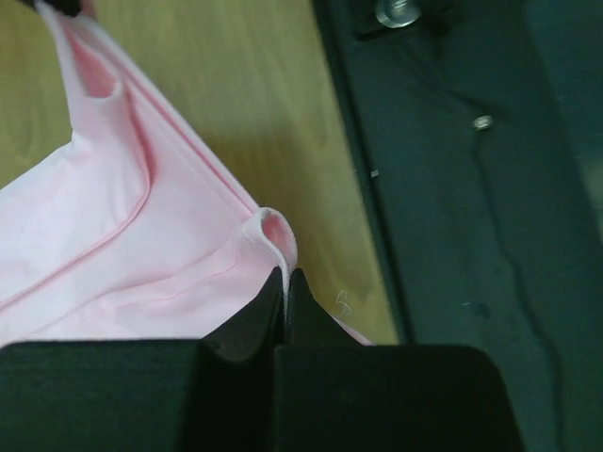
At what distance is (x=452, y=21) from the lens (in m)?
0.247

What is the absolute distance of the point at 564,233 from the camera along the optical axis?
22.4 centimetres

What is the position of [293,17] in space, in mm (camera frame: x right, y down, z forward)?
(-8, -158, 271)

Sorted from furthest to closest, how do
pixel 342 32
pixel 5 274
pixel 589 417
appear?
pixel 5 274 → pixel 342 32 → pixel 589 417

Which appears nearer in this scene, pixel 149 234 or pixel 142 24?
pixel 149 234

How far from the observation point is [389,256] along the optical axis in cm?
24.3

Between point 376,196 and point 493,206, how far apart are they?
0.074 m

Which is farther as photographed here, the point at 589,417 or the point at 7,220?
the point at 7,220

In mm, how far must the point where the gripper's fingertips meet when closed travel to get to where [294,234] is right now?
107

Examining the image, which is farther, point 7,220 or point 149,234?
point 7,220

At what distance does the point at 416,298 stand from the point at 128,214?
20.7 cm

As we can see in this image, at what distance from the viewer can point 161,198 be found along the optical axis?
0.840ft

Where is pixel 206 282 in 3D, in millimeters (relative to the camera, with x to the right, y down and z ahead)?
(-65, 35, 248)

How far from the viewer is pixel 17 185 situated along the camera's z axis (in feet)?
0.945

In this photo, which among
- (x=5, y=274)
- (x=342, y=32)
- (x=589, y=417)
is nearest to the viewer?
(x=589, y=417)

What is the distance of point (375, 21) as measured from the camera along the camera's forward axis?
25.6cm

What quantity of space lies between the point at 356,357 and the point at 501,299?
230 mm

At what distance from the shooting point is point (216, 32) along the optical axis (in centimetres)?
28.1

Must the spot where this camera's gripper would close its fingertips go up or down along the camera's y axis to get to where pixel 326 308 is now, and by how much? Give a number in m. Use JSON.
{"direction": "down", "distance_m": 0.033}

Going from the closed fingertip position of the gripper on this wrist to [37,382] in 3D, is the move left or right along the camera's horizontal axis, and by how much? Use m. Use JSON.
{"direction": "left", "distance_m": 0.017}

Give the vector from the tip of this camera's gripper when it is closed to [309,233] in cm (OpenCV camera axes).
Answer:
(1.0, -1.7, 10.4)

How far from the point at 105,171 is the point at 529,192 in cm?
28.7

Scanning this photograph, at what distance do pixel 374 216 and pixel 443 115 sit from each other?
8.1 centimetres

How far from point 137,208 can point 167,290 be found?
0.202 ft

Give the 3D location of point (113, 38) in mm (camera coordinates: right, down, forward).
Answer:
(-155, -157, 297)

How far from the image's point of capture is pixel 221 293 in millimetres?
243

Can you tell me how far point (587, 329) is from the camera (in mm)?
217
